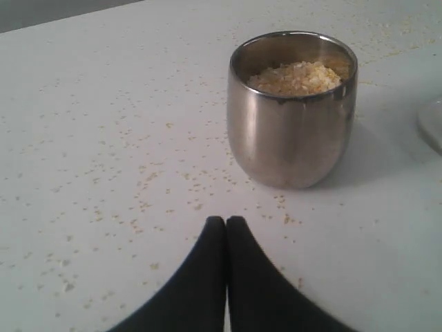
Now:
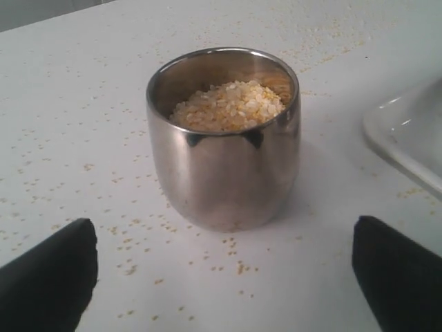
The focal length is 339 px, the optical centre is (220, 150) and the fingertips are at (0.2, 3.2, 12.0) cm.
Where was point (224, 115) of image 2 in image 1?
[289, 87]
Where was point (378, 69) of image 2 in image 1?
out of view
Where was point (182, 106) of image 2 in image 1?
[255, 78]
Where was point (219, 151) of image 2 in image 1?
[282, 112]
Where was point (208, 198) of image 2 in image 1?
[268, 153]
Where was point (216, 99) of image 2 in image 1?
[284, 74]
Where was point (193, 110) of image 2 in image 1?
[263, 82]
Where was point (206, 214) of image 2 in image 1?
[264, 167]
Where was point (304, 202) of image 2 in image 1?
[349, 174]
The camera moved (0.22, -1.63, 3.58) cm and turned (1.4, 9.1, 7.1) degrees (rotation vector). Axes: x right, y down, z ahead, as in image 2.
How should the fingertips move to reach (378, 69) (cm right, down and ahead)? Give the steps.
Same point in image 1: out of view, so can't triangulate
Depth by eye ≈ 29.0 cm
Right of the camera = (x - centre x) · depth / focal length = (378 - 220) · 29.0 / 339 = 13.5 cm
Down from the camera = (y - centre y) · depth / focal length = (69 - 150) · 29.0 / 339 = -6.9 cm
From the fingertips = (right, down, depth) - fingertips = (13.5, -6.9, 29.0) - (0.2, 3.2, 12.0) = (13.3, -10.1, 17.0) cm
Between the fingers? no
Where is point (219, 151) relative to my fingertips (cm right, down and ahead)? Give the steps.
Same point in image 1: (282, 112)
Lens distortion: small
Without the rotation = (282, 112) rotated by (-1.4, -9.1, -7.1) degrees = (223, 117)
Parallax in y = 117 - 151 = -34 px
Pixels from centre = 117 - 150 = -33 px
Depth = (focal length · move down - pixels from centre · move ahead) / parallax = (339 · (-1.63) - (-33) · 3.58) / (-34) = (-552.57 - (-118.14)) / (-34) = -434.43 / (-34) = 12.8 cm
Right of the camera = (x - centre x) · depth / focal length = (219 - 220) · 12.8 / 339 = 0.0 cm
Down from the camera = (y - centre y) · depth / focal length = (151 - 150) · 12.8 / 339 = 0.0 cm
From the fingertips = (right, down, depth) - fingertips = (0.0, 0.0, 12.8) - (0.2, 3.2, 12.0) = (-0.2, -3.2, 0.8) cm
Between the fingers? no
